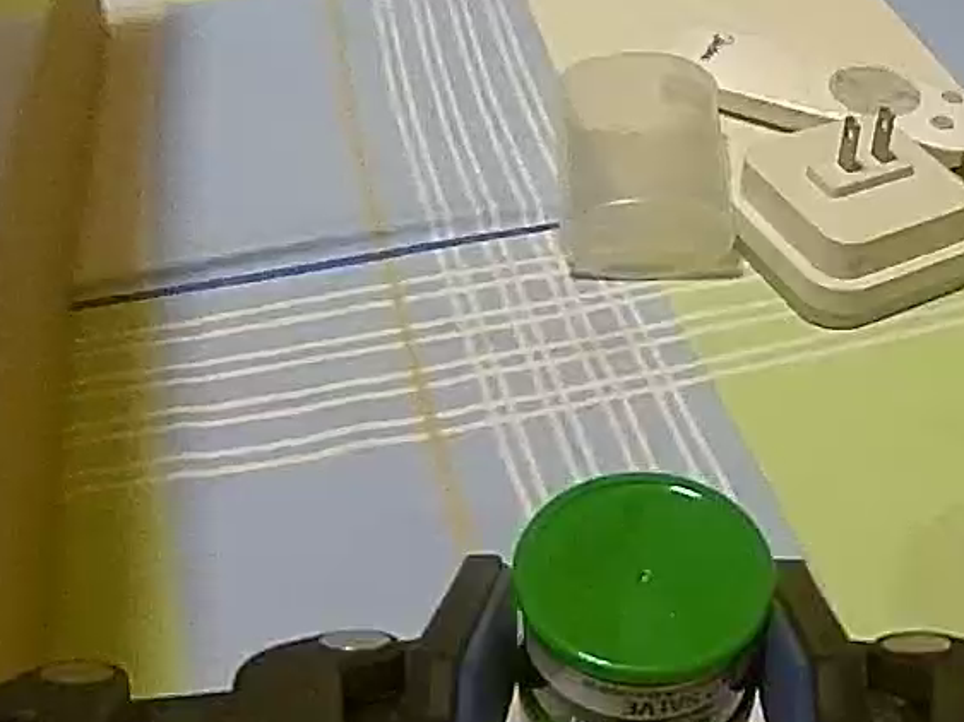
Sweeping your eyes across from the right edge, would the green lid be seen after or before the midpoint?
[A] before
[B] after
A

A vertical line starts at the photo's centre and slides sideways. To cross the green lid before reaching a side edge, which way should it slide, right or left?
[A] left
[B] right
B

